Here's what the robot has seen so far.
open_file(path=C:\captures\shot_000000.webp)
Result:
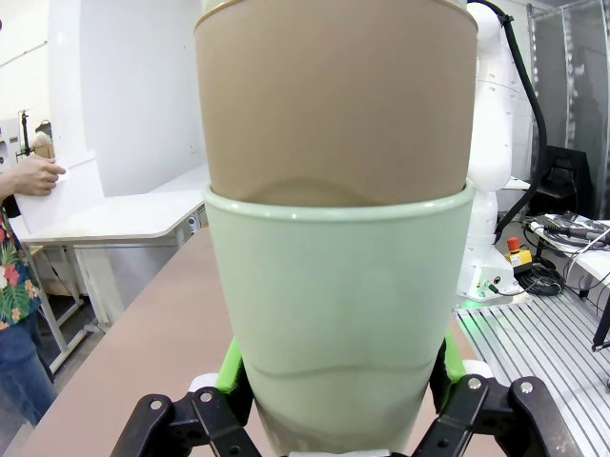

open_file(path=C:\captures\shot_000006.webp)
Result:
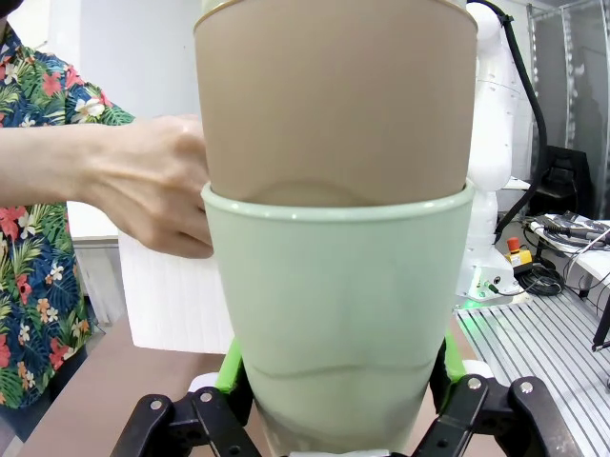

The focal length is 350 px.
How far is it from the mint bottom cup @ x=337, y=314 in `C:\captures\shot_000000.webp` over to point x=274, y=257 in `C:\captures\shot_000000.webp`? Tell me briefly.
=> It comes to 0.020 m.
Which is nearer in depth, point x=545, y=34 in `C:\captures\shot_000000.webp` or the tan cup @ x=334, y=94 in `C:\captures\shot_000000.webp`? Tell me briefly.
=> It's the tan cup @ x=334, y=94 in `C:\captures\shot_000000.webp`.
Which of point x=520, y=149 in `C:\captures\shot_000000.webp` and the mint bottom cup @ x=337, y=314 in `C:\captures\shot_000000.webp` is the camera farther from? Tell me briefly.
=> Point x=520, y=149 in `C:\captures\shot_000000.webp` is the more distant one.
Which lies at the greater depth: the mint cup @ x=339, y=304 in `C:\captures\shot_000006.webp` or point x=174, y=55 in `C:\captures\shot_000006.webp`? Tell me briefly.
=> My answer is point x=174, y=55 in `C:\captures\shot_000006.webp`.
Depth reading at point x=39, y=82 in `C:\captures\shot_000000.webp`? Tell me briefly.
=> 2.054 m, roughly.
